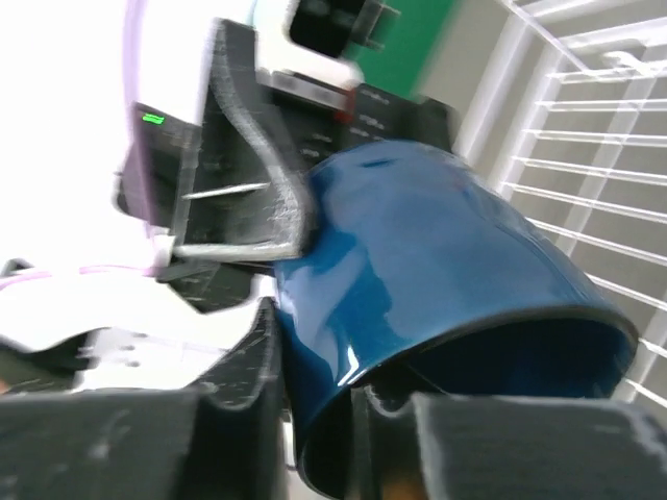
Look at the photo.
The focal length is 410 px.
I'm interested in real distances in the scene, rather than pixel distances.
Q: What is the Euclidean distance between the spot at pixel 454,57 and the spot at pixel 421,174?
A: 56.7 cm
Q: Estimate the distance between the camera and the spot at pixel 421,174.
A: 11.9 cm
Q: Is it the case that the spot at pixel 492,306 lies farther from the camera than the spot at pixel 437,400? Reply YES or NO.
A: YES
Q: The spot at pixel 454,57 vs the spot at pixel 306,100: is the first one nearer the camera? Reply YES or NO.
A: NO
